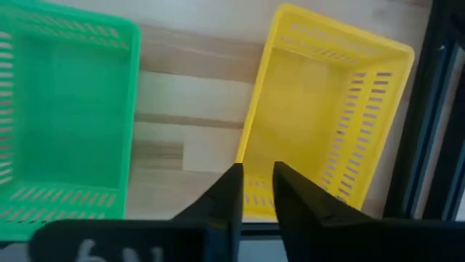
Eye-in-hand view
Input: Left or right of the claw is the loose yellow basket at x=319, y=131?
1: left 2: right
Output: 2
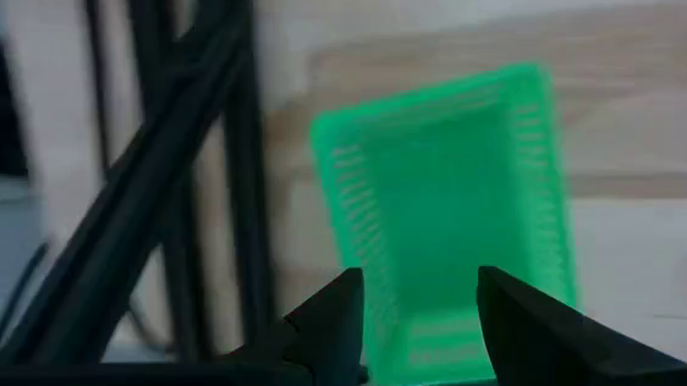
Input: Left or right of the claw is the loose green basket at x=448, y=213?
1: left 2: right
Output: 2
